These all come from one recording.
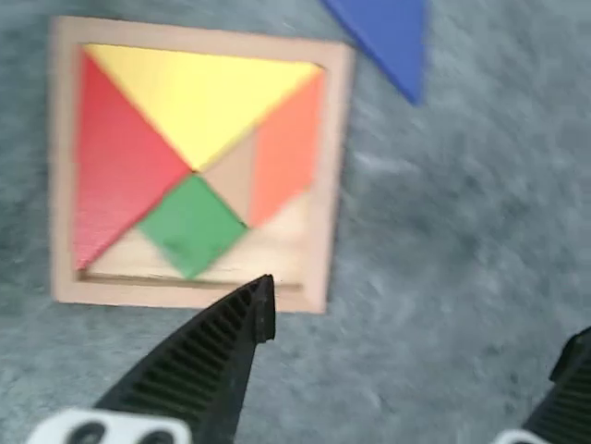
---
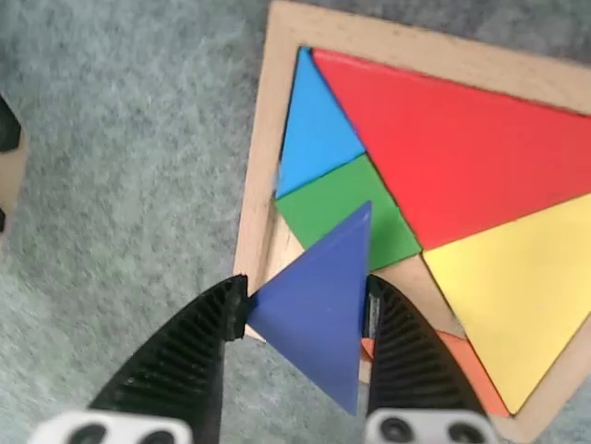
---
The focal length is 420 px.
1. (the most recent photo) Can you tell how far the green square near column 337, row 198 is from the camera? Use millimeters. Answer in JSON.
{"answer_mm": 138}
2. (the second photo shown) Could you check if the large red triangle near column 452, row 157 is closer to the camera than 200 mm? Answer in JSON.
{"answer": true}
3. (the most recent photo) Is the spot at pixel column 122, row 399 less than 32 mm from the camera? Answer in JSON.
{"answer": false}
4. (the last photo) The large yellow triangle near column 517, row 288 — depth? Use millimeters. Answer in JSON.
{"answer_mm": 137}
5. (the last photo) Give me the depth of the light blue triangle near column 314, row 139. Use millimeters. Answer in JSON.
{"answer_mm": 131}
